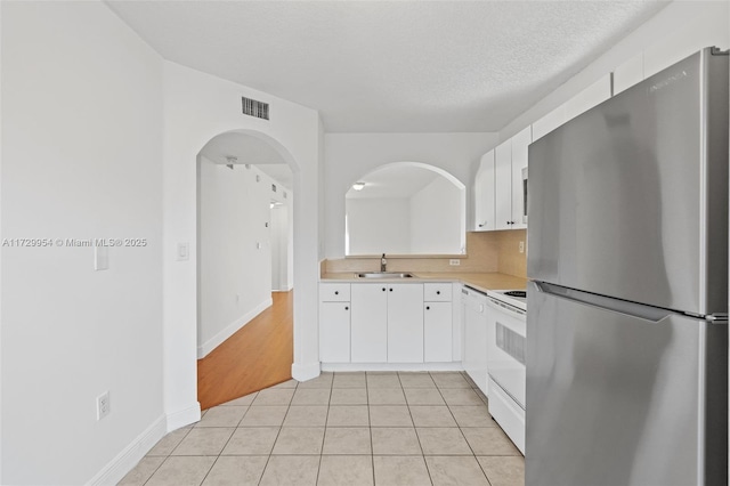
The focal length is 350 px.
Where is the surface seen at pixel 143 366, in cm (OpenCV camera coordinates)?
(-134, 75, 211)

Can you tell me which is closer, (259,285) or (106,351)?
(106,351)

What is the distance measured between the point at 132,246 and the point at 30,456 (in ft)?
3.39

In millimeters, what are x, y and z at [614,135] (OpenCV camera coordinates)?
(628, -272, 882)

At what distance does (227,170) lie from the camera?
4.57 m

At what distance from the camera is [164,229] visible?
2.32 metres

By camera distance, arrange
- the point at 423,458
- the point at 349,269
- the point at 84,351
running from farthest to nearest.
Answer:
the point at 349,269 > the point at 423,458 > the point at 84,351

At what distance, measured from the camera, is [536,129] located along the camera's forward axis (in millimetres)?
2436

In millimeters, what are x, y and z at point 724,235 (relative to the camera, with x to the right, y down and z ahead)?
(698, -14, 679)

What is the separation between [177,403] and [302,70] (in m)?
2.48

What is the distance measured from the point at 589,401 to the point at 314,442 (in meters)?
1.78

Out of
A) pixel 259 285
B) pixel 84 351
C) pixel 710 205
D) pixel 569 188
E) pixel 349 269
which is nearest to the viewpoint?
pixel 710 205

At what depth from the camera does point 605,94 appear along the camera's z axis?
1.82 m

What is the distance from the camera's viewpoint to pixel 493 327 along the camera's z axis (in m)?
2.46

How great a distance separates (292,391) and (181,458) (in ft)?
3.34

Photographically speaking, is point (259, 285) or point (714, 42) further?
point (259, 285)

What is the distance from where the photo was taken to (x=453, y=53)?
2275mm

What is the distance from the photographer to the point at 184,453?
6.92 ft

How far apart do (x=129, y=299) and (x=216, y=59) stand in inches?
63.9

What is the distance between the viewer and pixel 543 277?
1.24 meters

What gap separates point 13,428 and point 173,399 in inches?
43.6

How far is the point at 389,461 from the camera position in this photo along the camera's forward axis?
202 centimetres

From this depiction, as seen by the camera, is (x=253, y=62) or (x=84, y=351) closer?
(x=84, y=351)
